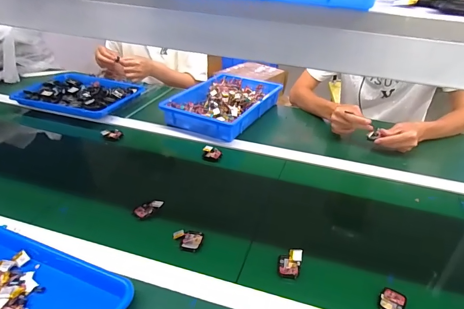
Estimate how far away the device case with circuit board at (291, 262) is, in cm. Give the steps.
Opposite edges: (290, 249), (290, 279)
True size ≈ 5.1 cm
Size in the image = 279 − 249 = 30 px
Focal length ≈ 330 px
Distance = focal length × true size ÷ size in the image = 330 × 5.1 ÷ 30 = 56.1 cm
